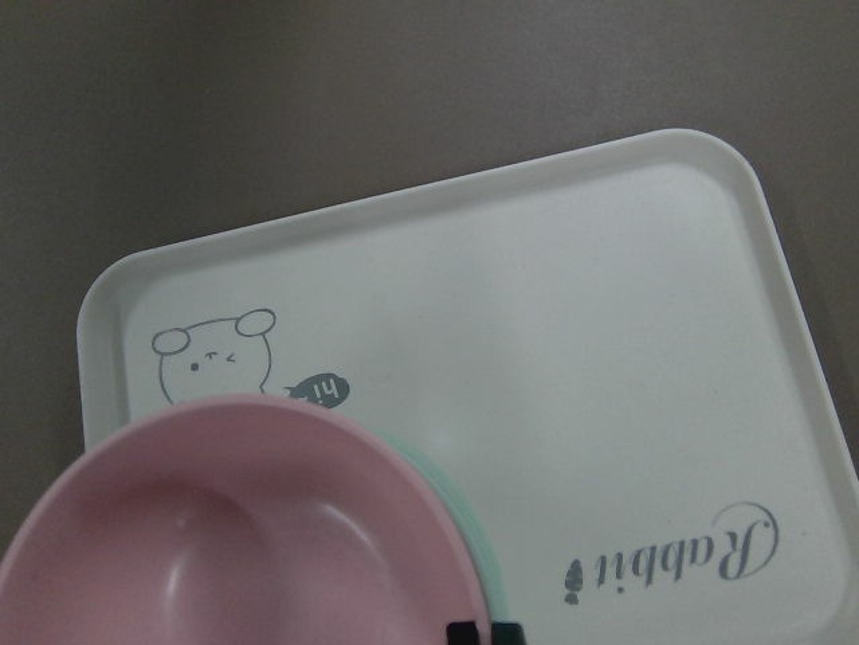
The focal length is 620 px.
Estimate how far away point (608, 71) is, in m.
0.291
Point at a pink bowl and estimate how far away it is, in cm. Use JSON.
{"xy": [257, 539], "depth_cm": 21.9}
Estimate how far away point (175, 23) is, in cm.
32.5
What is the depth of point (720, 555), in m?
0.244
